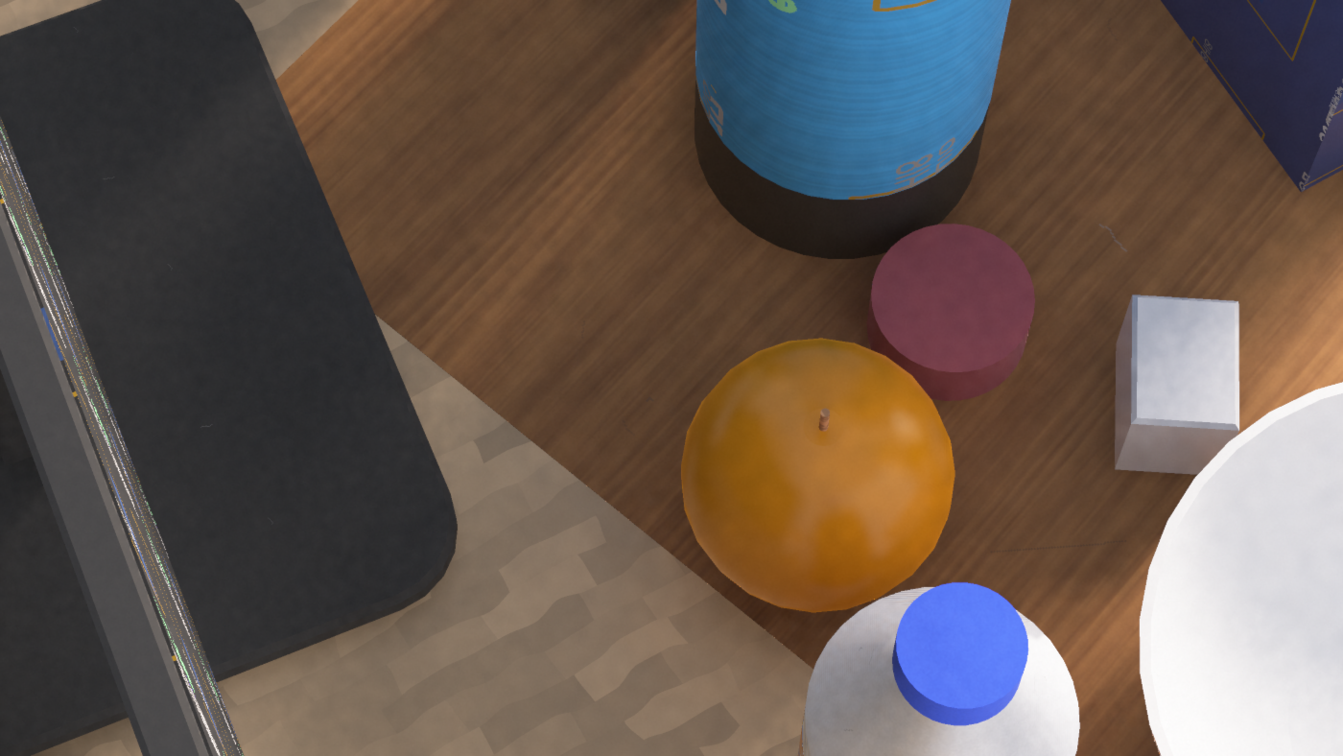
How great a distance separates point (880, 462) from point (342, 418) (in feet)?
0.546

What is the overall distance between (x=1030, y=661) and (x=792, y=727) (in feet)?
0.519

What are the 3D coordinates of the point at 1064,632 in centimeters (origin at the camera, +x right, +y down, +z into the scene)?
(11.3, 7.3, 89.8)

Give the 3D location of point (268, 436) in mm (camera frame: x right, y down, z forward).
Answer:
(-117, 17, 911)

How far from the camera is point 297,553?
89.6 cm

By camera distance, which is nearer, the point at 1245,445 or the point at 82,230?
the point at 1245,445

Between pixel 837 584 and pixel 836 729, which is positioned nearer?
pixel 836 729

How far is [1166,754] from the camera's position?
0.818m

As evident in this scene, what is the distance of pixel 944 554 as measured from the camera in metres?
0.907

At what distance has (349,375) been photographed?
0.918 m

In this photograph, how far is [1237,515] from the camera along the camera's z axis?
874mm

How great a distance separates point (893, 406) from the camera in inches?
33.64

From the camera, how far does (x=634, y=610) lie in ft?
2.954

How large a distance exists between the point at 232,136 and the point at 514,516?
0.485 ft

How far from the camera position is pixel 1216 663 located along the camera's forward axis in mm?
878

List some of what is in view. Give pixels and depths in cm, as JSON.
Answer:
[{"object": "bottle", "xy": [940, 681], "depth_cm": 70.5}]

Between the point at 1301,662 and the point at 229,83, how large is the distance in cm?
36.3

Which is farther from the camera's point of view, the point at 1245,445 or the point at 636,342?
the point at 636,342
